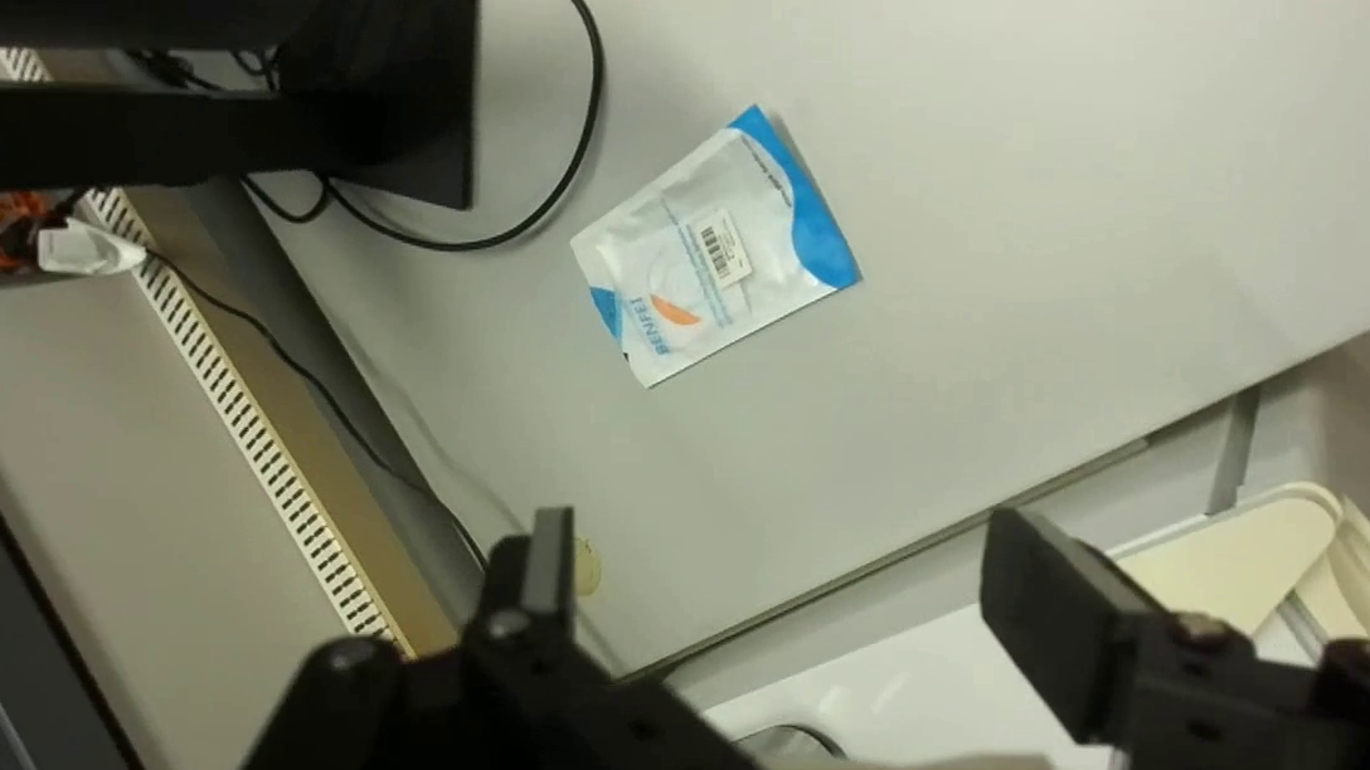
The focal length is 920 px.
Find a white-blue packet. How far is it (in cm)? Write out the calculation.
Location: (714, 253)
Edges: (662, 175), (754, 330)
Span in the image = sqrt((754 - 662)**2 + (330 - 175)**2) = 180 px
True span ~ 13.5 cm
Distance from the camera = focal length * true span / span in the image = 920 * 13.5 / 180 = 69.0 cm
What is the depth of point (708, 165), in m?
0.665
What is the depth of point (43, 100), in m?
0.595
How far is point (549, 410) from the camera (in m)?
0.826
